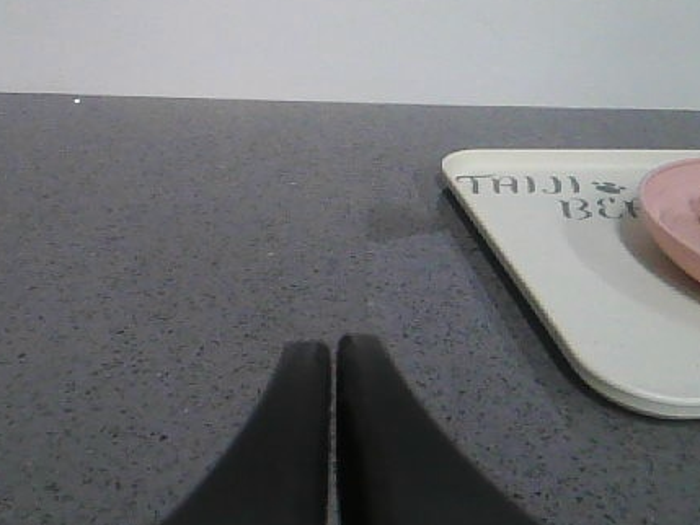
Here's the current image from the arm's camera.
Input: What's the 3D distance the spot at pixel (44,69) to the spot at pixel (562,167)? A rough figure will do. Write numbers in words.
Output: Forty-one centimetres.
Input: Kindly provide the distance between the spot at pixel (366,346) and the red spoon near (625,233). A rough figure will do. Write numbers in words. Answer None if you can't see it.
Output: None
